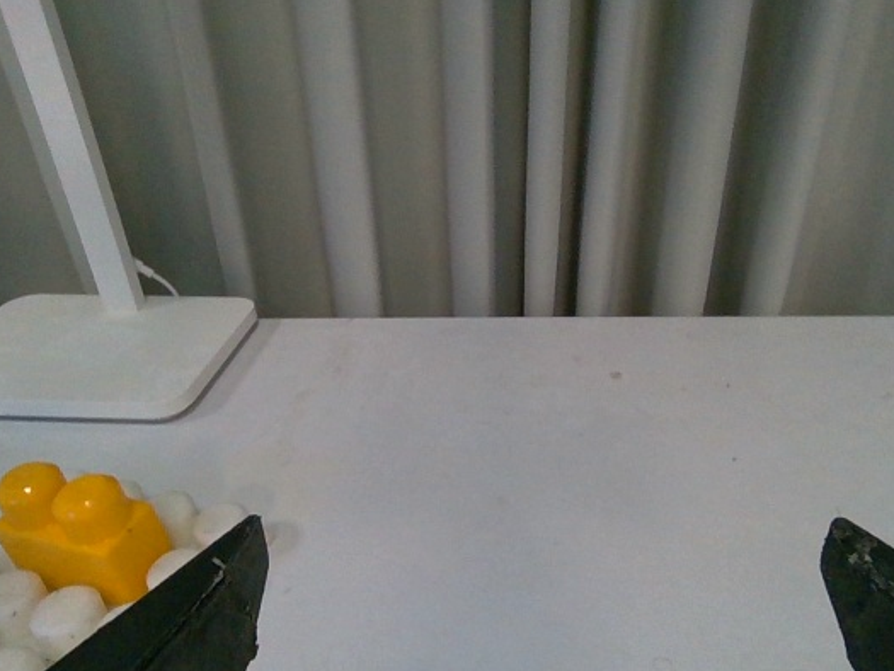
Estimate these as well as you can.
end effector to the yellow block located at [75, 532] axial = 0.117 metres
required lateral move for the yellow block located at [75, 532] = Left
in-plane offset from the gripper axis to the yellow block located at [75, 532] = Left by 0.161 metres, down by 0.108 metres
